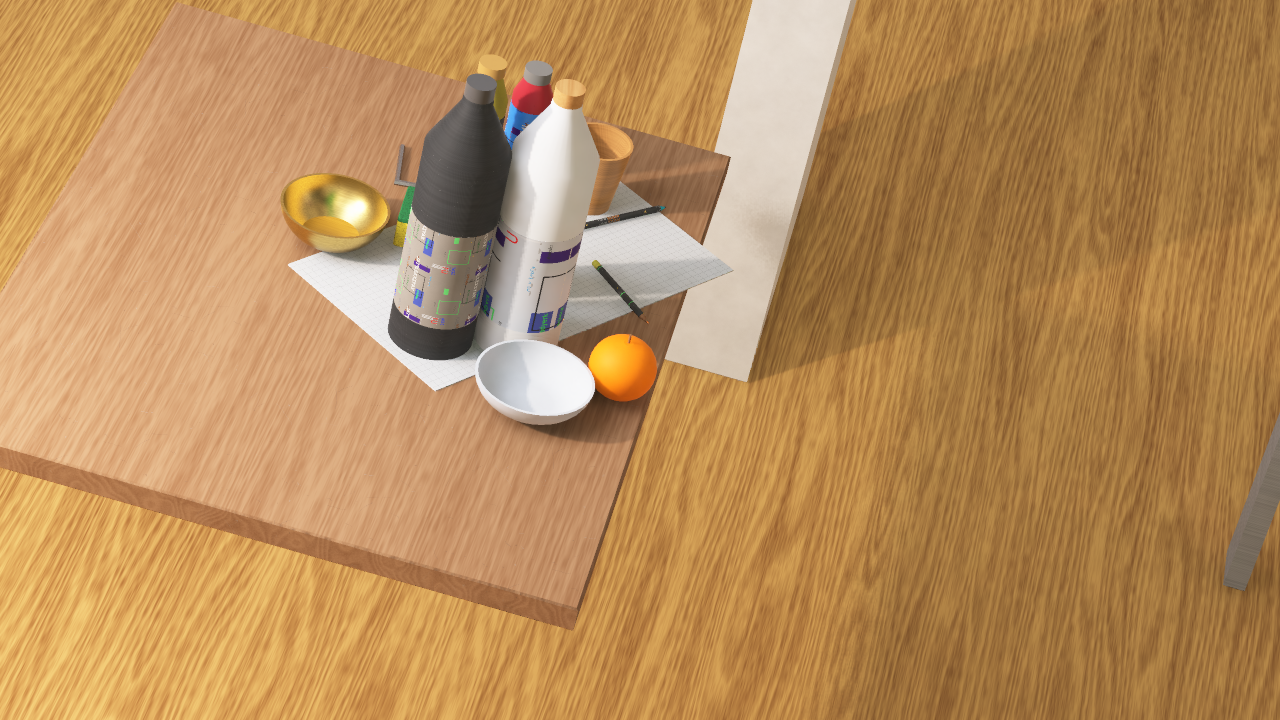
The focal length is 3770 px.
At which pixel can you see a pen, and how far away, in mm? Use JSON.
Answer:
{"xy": [623, 216], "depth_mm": 4075}

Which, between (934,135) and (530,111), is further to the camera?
(934,135)

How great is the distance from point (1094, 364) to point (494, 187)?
6.750 feet

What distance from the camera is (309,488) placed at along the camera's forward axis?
3621 millimetres

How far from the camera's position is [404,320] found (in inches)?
149.70

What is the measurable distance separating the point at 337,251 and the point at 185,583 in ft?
3.342

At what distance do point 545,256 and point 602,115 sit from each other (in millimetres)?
2114

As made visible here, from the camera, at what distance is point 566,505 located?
3678 mm

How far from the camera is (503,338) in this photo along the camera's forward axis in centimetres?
382.5

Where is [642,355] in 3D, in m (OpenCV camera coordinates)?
(0.003, -0.005, 3.795)

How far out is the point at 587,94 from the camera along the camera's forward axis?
5894mm

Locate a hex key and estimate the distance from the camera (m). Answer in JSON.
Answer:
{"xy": [399, 169], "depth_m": 4.066}

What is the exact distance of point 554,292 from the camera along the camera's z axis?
379.6 cm

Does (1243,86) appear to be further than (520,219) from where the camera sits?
Yes

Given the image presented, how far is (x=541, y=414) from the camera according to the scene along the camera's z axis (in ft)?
12.232

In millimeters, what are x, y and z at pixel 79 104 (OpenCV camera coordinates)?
(-833, -380, 5601)

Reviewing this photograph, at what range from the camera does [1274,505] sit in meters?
5.126

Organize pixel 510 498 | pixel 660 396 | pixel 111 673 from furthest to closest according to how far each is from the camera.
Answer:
pixel 660 396, pixel 111 673, pixel 510 498

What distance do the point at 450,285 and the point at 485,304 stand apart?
0.074 m
